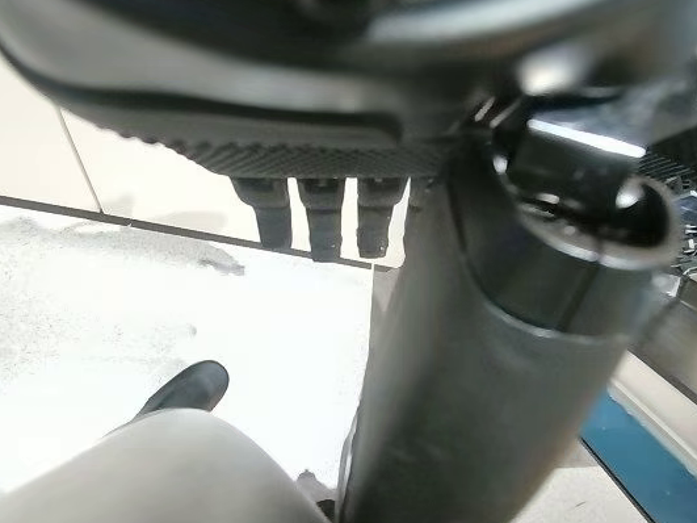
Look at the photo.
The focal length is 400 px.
> Do you think the spot at pixel <181, 486> or the spot at pixel <432, 316> is closer to the camera?
The spot at pixel <432, 316>
> Relative to the camera, is the spot at pixel <422, 408> nearer than the spot at pixel <129, 465>? Yes or no?
Yes
> Please report the distance between the lens and the spot at pixel <360, 32>. (Unit: millimetres)
47 mm
> How far is the spot at pixel <201, 446> from me, looking through this camera, in millimetres?
109 mm
